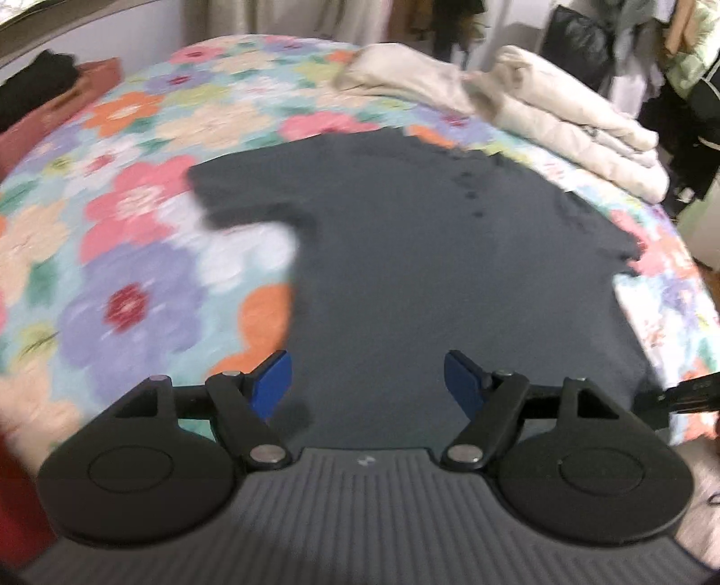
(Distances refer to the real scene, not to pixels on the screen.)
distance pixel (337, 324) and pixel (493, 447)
0.215m
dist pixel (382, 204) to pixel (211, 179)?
0.195m
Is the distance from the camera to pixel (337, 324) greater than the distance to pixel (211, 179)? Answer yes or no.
no
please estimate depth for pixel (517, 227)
0.393m
